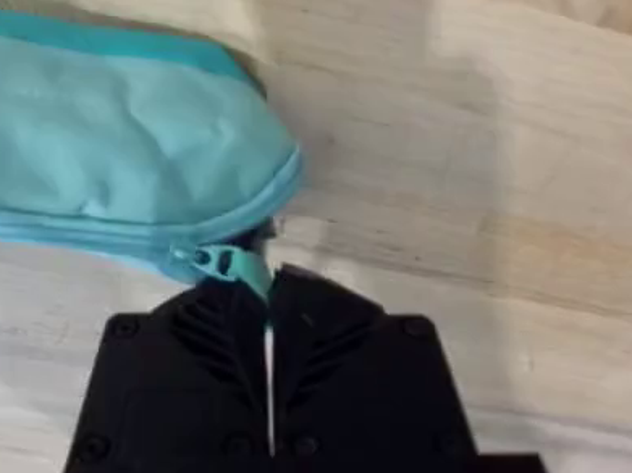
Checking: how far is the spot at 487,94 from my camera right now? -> around 256 mm
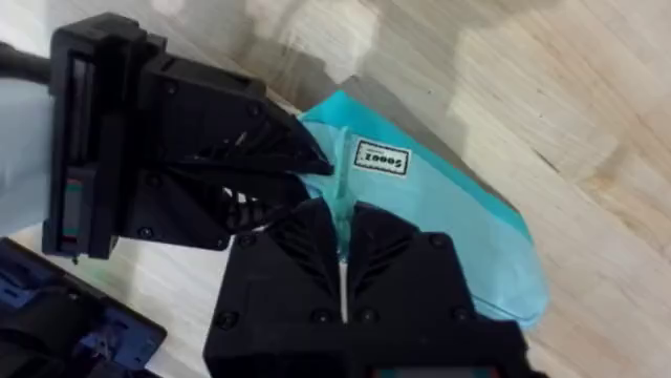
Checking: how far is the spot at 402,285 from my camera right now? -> around 143 mm
